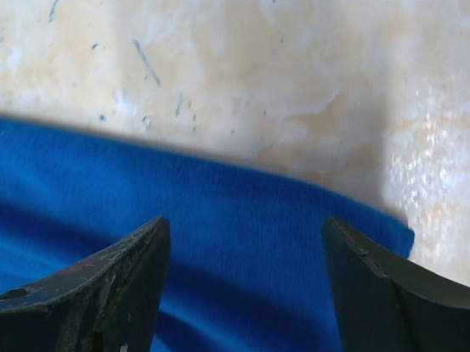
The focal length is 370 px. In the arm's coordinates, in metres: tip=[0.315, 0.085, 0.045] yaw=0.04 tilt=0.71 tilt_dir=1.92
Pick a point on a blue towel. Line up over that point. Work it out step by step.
Blue towel: pixel (24, 195)
Going straight down, the gripper lands at: (264, 204)
Gap right in the picture ≈ -0.138 m
Gap up in the picture ≈ -0.004 m
Picture right, in the arm's axes = (cos(yaw), sin(yaw)) = (cos(0.04), sin(0.04)) = (0.999, 0.040)
Picture up, in the arm's axes = (-sin(yaw), cos(yaw)) = (-0.040, 0.999)
Move = gap right * picture right + gap up * picture up = -0.138 * (0.999, 0.040) + (-0.004) * (-0.040, 0.999) = (-0.138, -0.010) m
Goal = tip + move = (0.315, 0.085) + (-0.138, -0.010) = (0.177, 0.075) m
Length of the move = sqrt((-0.138)^2 + (-0.010)^2) = 0.138 m
Lined up before moving (within 0.02 m)? 0.138 >= 0.02, so no
